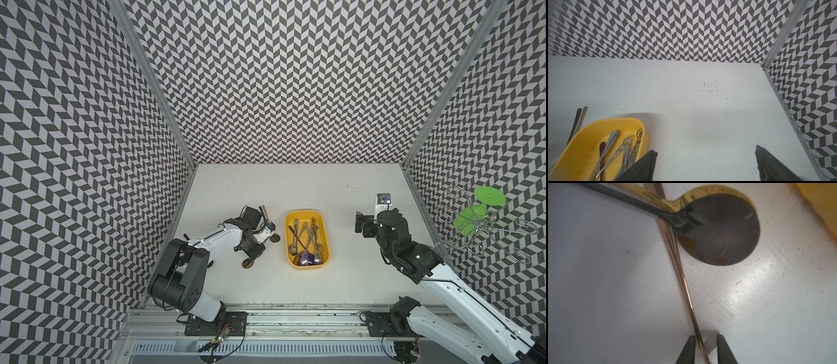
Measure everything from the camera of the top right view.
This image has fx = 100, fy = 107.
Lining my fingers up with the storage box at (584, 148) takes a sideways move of 29.6 cm to the left.
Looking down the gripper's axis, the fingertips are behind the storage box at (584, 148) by 10.9 cm.
